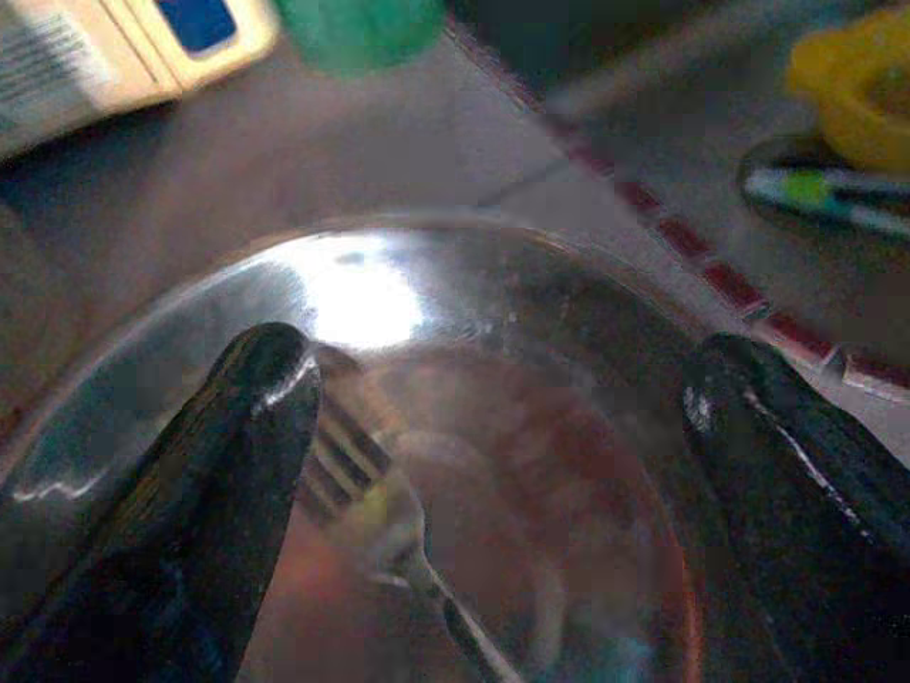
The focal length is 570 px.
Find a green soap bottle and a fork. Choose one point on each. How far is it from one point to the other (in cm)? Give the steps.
Green soap bottle: pixel (343, 36), depth: about 21.1 cm
Fork: pixel (356, 494), depth: about 14.3 cm
Difference in the image plane: about 15.3 cm
Depth difference = 21.1 - 14.3 = 6.8 cm
Distance = sqrt(difference in the image plane^2 + depth difference^2) = sqrt(15.3^2 + 6.8^2) = 16.7 cm
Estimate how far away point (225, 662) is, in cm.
6.7
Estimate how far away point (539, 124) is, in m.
0.204
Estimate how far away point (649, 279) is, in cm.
16.8
